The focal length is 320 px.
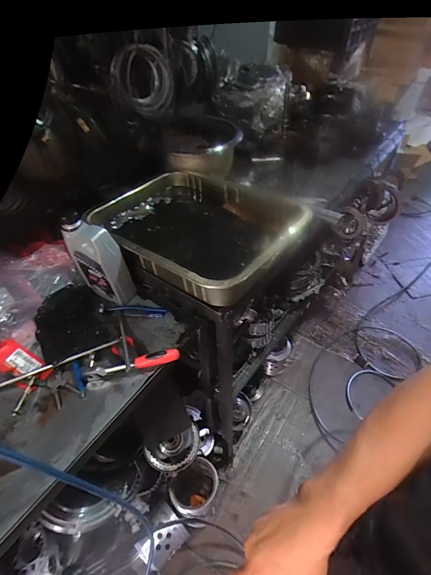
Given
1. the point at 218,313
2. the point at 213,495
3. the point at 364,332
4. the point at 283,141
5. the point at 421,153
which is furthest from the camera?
the point at 421,153

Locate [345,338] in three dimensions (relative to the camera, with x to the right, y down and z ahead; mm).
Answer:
(621, 243, 1549)

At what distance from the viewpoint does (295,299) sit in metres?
1.142

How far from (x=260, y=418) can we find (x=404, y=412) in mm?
1087

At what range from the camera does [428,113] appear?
2.031 meters

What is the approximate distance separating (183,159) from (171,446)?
838 mm

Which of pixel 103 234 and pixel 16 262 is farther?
pixel 16 262

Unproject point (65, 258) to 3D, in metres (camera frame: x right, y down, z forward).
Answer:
(-0.396, -0.077, 0.856)

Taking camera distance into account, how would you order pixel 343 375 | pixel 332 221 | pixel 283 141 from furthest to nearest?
pixel 343 375
pixel 283 141
pixel 332 221

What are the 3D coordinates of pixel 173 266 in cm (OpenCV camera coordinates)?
(-8.4, -4.2, 64.7)

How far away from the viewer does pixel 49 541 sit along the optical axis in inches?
27.93

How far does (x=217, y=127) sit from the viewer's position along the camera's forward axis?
3.720ft

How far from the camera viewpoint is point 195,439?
90.2cm

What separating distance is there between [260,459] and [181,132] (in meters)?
1.280

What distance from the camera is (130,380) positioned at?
0.643m

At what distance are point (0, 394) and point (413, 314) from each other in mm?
1706

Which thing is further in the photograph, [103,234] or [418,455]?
[103,234]

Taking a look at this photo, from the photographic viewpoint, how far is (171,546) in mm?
1006

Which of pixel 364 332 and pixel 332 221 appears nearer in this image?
pixel 332 221

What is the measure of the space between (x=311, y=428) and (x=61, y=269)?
109.2cm

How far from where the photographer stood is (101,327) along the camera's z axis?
0.715 metres

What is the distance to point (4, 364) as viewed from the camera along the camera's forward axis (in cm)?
70.0

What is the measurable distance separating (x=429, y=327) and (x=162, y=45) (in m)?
1.590
